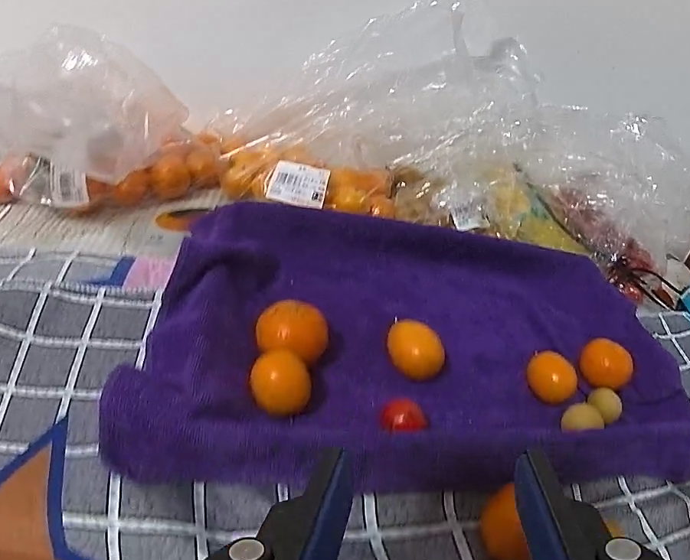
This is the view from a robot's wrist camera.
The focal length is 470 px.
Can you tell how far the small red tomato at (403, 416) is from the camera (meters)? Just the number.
0.233
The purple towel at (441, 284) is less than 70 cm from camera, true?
yep
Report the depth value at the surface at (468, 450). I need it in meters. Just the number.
0.211
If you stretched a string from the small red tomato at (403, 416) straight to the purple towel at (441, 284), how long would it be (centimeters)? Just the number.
16.4
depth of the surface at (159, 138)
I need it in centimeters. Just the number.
35.2
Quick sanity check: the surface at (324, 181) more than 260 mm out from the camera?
yep
